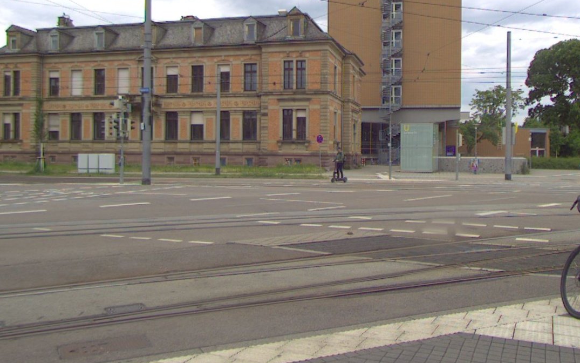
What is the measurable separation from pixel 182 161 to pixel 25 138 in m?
20.1

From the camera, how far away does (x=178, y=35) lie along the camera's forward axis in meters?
49.9

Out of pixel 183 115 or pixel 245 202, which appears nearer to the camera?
pixel 245 202

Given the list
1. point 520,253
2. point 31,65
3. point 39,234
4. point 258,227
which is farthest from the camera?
point 31,65

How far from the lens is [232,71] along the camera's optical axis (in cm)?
4790

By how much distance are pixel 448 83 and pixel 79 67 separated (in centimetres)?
4466

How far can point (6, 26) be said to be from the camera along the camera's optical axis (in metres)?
53.4

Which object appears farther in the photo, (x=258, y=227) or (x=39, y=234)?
(x=258, y=227)

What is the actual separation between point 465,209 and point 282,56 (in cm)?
3449

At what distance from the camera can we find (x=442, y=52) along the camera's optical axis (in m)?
68.7

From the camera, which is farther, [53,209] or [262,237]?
[53,209]

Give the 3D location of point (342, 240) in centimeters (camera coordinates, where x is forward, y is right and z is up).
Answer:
(882, 88, -94)

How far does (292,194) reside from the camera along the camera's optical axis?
17.1 meters

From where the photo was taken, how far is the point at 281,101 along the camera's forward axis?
151ft

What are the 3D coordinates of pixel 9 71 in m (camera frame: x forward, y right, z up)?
(53.69, -28.13, 10.60)

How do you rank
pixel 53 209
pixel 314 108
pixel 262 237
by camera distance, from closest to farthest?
pixel 262 237 → pixel 53 209 → pixel 314 108

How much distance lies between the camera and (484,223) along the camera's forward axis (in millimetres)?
10937

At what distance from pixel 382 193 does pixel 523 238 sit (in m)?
8.44

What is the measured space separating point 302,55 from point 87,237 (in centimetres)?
3838

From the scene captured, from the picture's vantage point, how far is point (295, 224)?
10.7 m

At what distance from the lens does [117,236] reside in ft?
29.9

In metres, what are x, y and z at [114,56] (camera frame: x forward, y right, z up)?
(51.11, -16.89, 11.57)

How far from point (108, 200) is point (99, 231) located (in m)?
5.77
